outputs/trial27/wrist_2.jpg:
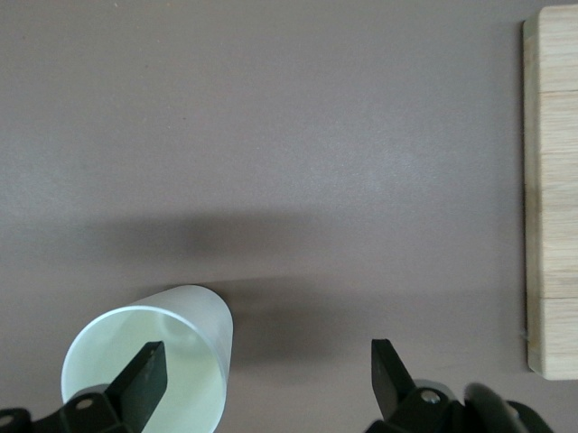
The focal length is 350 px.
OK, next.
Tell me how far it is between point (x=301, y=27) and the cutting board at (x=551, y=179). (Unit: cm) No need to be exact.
19 cm
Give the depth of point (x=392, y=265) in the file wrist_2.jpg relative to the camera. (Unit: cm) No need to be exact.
24 cm
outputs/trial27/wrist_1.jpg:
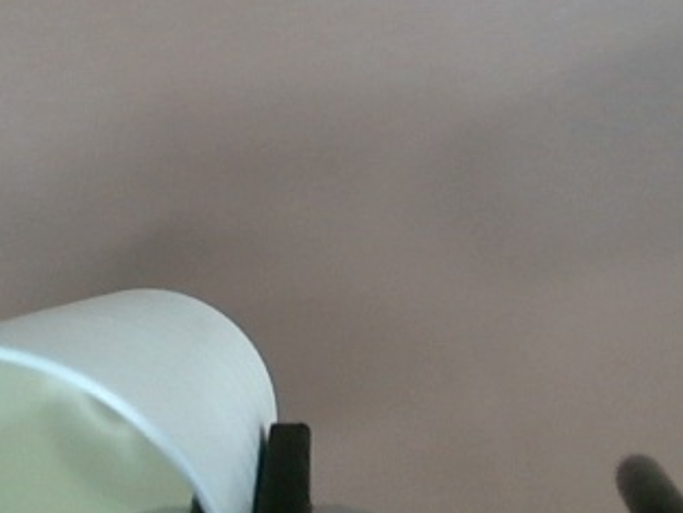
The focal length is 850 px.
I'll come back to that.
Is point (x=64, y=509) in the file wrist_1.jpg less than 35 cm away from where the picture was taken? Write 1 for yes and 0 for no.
1
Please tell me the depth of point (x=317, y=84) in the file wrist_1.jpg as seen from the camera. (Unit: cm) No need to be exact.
31 cm
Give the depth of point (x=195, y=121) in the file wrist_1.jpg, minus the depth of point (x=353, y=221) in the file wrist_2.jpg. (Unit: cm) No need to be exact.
8 cm
